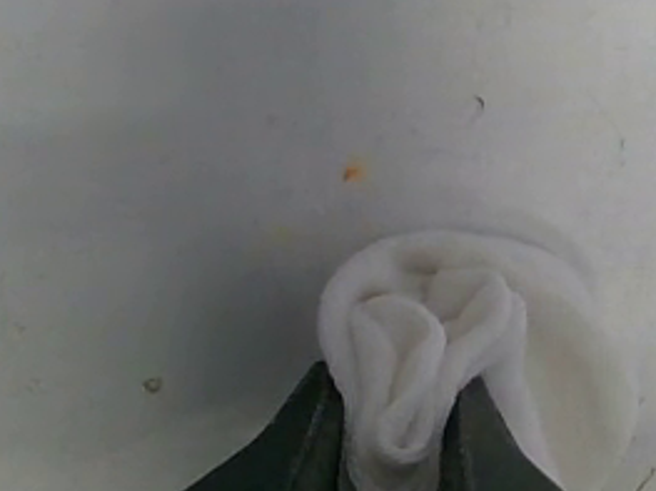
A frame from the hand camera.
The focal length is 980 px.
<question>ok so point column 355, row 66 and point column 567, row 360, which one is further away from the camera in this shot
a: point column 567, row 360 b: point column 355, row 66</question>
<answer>a: point column 567, row 360</answer>
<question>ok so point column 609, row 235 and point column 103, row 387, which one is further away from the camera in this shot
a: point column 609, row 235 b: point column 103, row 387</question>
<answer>a: point column 609, row 235</answer>
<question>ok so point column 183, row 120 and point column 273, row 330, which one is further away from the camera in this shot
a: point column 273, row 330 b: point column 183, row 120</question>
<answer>a: point column 273, row 330</answer>
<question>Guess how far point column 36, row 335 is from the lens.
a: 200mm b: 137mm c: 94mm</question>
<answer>b: 137mm</answer>
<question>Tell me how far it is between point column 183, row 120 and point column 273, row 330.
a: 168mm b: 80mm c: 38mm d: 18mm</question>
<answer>c: 38mm</answer>
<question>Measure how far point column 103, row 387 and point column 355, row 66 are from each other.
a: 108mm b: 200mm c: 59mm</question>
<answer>c: 59mm</answer>
